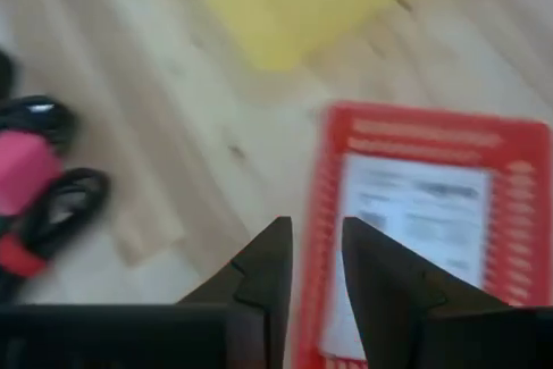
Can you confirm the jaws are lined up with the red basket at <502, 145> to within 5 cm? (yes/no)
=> no
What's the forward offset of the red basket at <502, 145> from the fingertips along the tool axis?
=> approximately 91 mm
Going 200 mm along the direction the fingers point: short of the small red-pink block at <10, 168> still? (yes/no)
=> no
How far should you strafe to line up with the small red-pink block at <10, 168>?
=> left 165 mm
